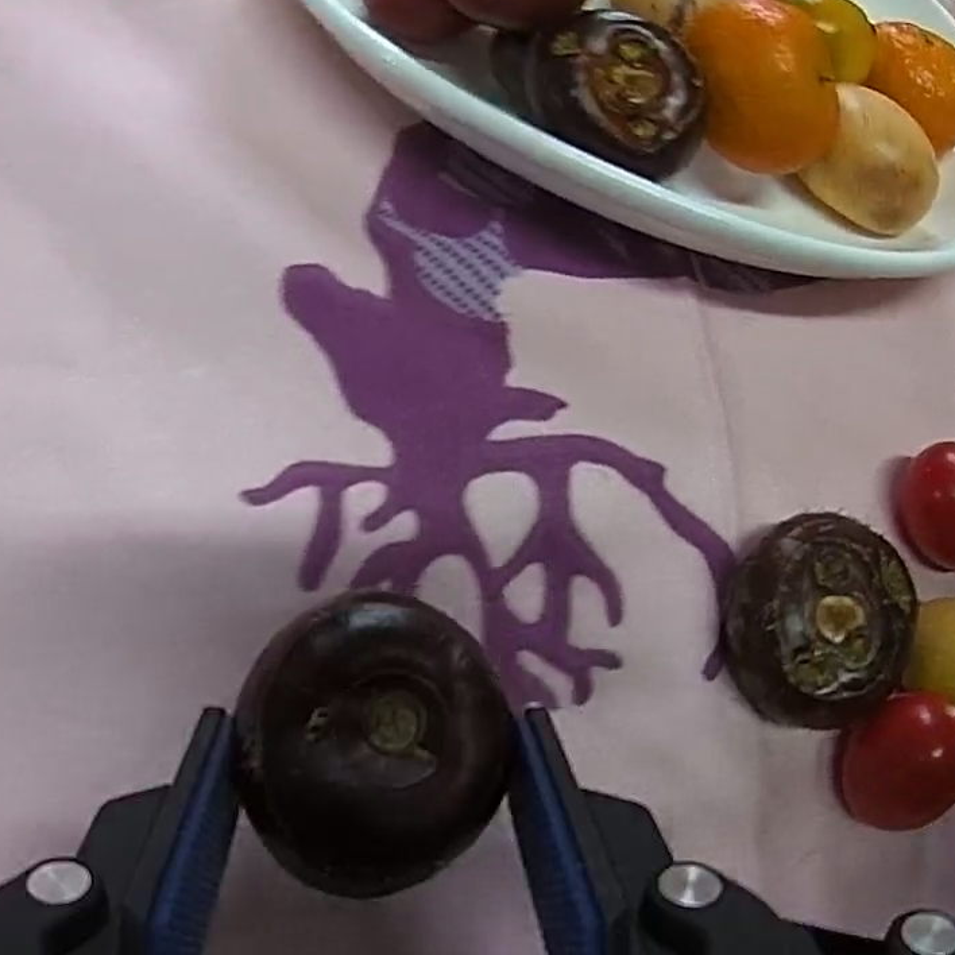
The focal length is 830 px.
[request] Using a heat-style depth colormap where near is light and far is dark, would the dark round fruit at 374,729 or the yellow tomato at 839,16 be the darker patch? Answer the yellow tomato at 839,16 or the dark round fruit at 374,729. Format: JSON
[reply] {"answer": "the yellow tomato"}
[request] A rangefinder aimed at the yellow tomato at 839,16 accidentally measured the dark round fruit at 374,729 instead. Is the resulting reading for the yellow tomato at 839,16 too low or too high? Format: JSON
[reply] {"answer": "too low"}
